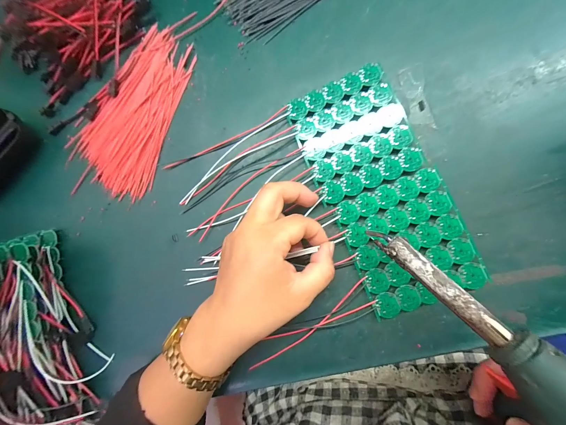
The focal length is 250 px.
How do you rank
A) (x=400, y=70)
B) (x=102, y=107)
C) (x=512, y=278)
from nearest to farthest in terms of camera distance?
(x=512, y=278), (x=400, y=70), (x=102, y=107)

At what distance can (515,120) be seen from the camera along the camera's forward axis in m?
0.213

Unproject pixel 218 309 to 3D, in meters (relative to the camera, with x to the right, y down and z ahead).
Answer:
(-0.048, 0.072, 0.182)

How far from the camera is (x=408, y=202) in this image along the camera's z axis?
0.214 m

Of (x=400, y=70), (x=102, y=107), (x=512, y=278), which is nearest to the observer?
(x=512, y=278)

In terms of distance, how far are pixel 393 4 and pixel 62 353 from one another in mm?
481

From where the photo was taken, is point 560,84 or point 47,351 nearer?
point 560,84

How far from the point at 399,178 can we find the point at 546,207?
12.0 centimetres

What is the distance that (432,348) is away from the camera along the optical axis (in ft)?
0.694

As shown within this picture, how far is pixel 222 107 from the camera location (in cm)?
25.4

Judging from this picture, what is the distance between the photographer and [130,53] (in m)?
0.268

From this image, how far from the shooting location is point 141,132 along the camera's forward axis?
25.9 centimetres

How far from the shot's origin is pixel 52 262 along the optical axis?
0.263 m

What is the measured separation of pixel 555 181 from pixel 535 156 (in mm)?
26

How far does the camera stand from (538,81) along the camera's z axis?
0.212 meters

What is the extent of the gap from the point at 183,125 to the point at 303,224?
17.1 centimetres

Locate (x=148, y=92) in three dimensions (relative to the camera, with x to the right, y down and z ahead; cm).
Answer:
(-14.2, -12.7, 26.0)

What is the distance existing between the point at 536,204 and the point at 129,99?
1.301 ft

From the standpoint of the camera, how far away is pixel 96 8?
0.248 metres

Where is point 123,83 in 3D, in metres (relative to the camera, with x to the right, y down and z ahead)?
(-0.171, -0.138, 0.264)

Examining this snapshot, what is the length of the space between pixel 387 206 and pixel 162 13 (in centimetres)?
31.1

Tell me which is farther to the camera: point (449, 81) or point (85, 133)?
point (85, 133)

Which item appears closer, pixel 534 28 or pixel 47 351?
pixel 534 28
